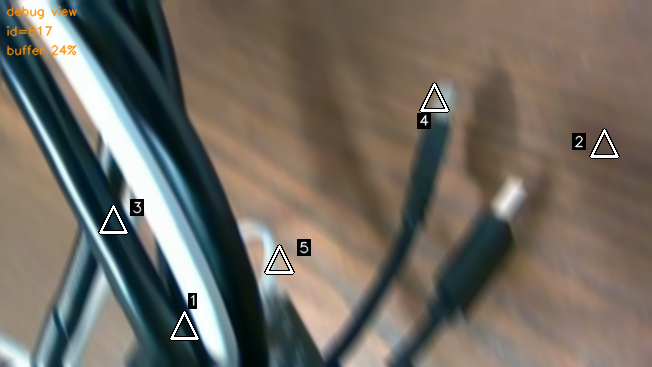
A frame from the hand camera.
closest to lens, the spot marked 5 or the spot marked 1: the spot marked 1
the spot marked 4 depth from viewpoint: 22.1 centimeters
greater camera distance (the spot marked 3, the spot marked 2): the spot marked 2
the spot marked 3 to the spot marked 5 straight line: 15.3 centimeters
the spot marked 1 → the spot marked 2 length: 15.8 centimeters
